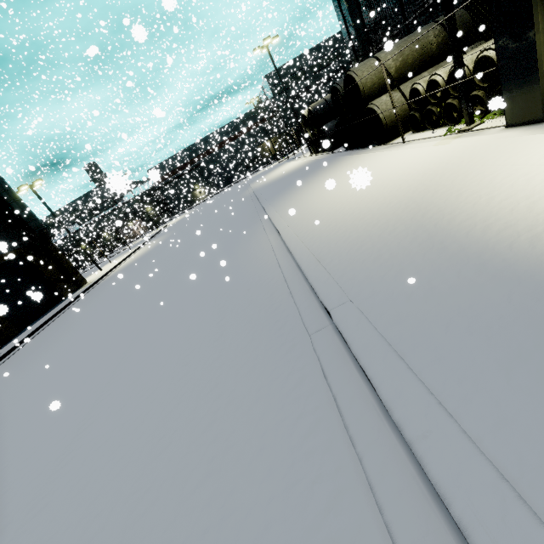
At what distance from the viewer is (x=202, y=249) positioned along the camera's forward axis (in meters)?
13.5

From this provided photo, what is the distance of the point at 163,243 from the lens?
2495cm

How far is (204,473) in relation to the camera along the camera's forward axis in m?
2.87

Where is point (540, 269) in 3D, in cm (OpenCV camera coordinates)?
(266, -3, 269)

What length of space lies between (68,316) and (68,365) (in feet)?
31.4

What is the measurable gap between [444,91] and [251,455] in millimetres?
12286

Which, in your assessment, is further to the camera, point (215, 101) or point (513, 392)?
point (215, 101)

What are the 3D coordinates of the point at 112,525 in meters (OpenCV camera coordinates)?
(-1.68, 2.68, 2.87)

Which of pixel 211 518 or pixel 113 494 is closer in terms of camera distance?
pixel 211 518

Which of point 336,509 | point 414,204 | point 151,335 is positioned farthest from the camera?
point 151,335

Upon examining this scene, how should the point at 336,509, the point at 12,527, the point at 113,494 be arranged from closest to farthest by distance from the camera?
the point at 336,509
the point at 113,494
the point at 12,527

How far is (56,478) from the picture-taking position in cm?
397

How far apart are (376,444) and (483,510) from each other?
31.6 inches

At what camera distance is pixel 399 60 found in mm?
12508

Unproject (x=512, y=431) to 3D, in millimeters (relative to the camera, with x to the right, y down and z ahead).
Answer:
(1551, 1029, 1757)

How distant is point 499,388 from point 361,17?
1126 inches

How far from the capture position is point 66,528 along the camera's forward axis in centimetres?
313

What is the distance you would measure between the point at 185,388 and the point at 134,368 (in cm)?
220

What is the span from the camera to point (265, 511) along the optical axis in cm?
229

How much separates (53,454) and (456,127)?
1385 centimetres

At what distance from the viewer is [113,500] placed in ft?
10.3

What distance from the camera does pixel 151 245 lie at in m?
29.4

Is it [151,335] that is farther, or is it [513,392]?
[151,335]
